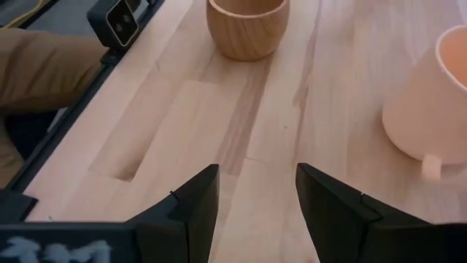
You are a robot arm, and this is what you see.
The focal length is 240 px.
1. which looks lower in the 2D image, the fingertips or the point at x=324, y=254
the point at x=324, y=254
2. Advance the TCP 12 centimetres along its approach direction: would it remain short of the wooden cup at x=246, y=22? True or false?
true
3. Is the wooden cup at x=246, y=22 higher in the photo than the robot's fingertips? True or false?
true
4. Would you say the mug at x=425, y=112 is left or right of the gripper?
right
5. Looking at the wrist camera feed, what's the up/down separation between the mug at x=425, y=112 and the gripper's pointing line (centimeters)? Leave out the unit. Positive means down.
-0.9
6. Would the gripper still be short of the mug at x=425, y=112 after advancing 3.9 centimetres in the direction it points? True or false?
true
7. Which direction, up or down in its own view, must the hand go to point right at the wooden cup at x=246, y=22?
up
